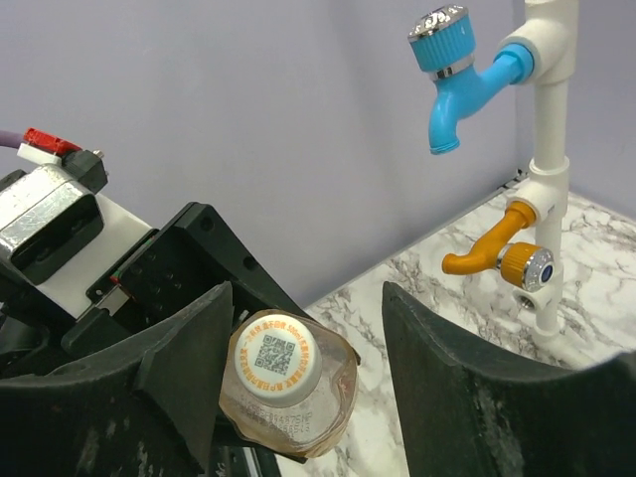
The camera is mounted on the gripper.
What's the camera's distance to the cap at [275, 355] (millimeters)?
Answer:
134 mm
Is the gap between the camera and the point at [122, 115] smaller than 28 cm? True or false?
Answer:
False
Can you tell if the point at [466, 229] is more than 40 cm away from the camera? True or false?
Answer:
True
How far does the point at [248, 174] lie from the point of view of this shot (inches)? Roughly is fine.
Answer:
24 in
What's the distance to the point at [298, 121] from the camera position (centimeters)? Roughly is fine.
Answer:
60 cm
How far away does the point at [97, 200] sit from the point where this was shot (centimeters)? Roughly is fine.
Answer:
19 cm
